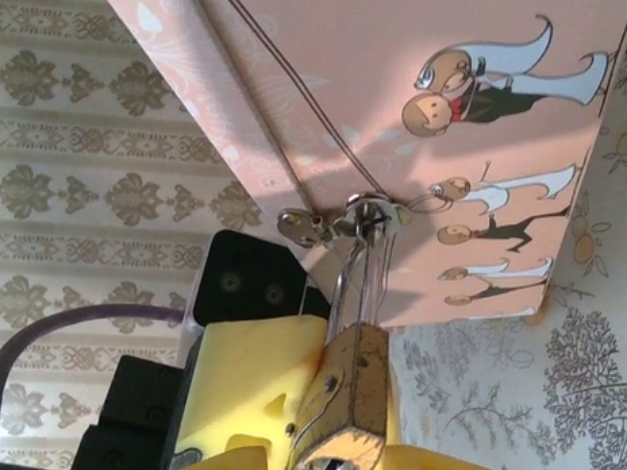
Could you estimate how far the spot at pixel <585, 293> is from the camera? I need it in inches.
It's roughly 8in from the lens.
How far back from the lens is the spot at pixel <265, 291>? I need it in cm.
I'd estimate 21cm.
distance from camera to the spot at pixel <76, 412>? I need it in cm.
It's about 69cm away.
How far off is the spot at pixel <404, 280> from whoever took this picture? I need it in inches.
Around 7in.
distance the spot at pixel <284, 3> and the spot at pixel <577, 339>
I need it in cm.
Somewhere around 18cm.
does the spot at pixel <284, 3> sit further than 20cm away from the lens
no
